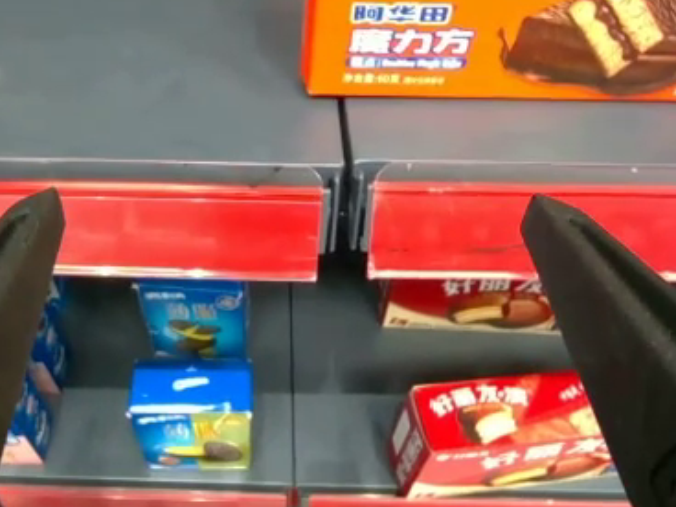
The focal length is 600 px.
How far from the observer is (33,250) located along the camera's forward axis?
0.098 m

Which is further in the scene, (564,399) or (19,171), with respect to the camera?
(564,399)

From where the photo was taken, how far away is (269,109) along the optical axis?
0.253 meters

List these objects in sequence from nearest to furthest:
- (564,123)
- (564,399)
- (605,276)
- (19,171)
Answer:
1. (605,276)
2. (19,171)
3. (564,123)
4. (564,399)

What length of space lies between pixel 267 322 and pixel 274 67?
1.370 ft

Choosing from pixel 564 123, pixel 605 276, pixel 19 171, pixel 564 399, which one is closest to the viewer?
pixel 605 276

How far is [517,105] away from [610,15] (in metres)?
0.047

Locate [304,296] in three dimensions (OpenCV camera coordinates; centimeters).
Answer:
(-4.0, 4.8, 67.5)

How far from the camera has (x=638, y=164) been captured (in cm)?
24.7

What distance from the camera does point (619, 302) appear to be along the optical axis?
0.103 metres

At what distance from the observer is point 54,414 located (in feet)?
1.817

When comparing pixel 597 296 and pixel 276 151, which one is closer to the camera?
pixel 597 296

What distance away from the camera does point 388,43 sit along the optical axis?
23.7 centimetres

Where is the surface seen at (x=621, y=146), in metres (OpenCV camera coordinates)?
(0.111, -0.043, 0.253)

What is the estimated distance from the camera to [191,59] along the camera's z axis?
270 mm

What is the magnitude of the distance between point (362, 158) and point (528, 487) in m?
0.453

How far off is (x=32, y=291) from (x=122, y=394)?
52.2 centimetres

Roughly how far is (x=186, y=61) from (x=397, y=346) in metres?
0.448

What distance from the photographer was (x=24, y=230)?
0.320 feet

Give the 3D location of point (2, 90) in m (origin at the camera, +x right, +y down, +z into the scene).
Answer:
(-0.149, -0.073, 0.247)

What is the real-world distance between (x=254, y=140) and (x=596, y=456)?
0.449 meters

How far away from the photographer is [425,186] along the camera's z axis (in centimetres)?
23.3
